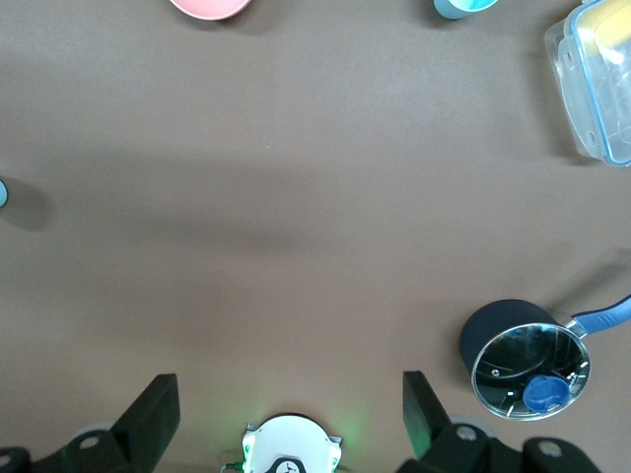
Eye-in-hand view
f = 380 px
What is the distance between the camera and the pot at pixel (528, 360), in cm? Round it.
The depth is 62cm.

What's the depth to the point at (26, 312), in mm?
Maybe 679mm.

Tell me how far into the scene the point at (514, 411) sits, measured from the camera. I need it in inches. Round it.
Roughly 24in from the viewpoint.

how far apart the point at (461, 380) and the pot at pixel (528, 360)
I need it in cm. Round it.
I get 12cm.

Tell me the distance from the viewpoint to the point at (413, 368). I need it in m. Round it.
0.67m, roughly.

